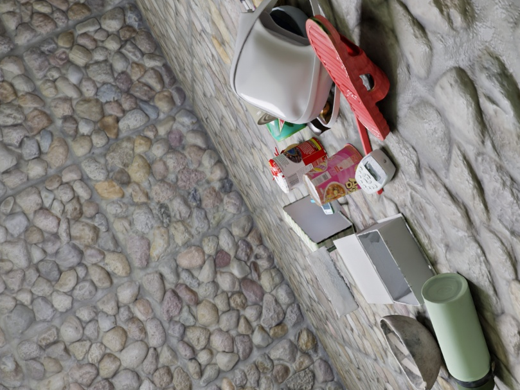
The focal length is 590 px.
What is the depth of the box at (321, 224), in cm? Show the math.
Endpoints: (294, 201), (330, 243)
Actual size: about 14.0 cm
Apparent size = sqrt((330 - 294)^2 + (243 - 201)^2) = 55 px
Depth = focal length * actual size / apparent size = 590 * 14.0 / 55 = 150.2 cm
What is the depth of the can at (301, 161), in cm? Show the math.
Endpoints: (273, 178), (319, 140)
Actual size: about 13.8 cm
Apparent size = sqrt((319 - 273)^2 + (178 - 140)^2) = 60 px
Depth = focal length * actual size / apparent size = 590 * 13.8 / 60 = 135.7 cm
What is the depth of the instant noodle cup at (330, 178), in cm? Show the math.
Endpoints: (310, 195), (362, 157)
Actual size: about 12.6 cm
Apparent size = sqrt((362 - 310)^2 + (195 - 157)^2) = 64 px
Depth = focal length * actual size / apparent size = 590 * 12.6 / 64 = 116.2 cm
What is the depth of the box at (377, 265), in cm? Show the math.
Endpoints: (374, 223), (420, 305)
Actual size: about 19.6 cm
Apparent size = sqrt((420 - 374)^2 + (305 - 223)^2) = 94 px
Depth = focal length * actual size / apparent size = 590 * 19.6 / 94 = 123.0 cm
